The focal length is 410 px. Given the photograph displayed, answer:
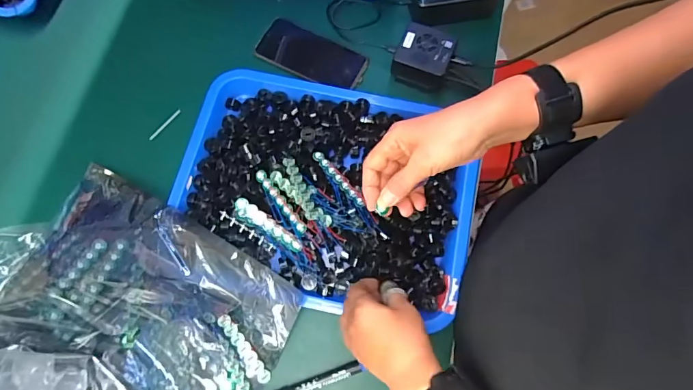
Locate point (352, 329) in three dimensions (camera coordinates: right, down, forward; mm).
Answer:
(6, 136, 410)

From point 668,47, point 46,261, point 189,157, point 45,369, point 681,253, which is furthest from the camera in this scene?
point 189,157

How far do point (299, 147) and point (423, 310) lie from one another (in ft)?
0.862

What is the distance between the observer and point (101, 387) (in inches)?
17.40

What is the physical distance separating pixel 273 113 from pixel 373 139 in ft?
0.476

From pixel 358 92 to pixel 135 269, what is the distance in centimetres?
36.7

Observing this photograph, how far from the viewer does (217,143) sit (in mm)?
555

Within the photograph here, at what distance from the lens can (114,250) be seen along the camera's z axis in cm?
48.6

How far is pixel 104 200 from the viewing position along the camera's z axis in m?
0.523

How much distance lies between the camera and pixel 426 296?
509mm

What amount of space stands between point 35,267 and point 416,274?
45.4cm

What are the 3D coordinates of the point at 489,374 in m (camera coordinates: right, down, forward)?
(0.129, 0.162, 0.366)

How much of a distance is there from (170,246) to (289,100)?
0.836 ft

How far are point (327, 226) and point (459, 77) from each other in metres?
0.305

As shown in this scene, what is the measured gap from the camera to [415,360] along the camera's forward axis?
1.162ft

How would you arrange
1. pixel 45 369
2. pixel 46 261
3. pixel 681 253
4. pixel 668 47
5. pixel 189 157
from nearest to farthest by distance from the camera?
pixel 681 253 → pixel 668 47 → pixel 45 369 → pixel 46 261 → pixel 189 157

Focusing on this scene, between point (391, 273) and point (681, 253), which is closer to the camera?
point (681, 253)

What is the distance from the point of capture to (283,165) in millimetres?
517

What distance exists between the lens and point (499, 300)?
339 millimetres

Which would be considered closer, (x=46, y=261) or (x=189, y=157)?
(x=46, y=261)

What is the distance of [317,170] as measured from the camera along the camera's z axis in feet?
1.757

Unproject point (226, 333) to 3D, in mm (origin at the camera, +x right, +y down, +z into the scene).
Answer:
(-145, 167, 491)
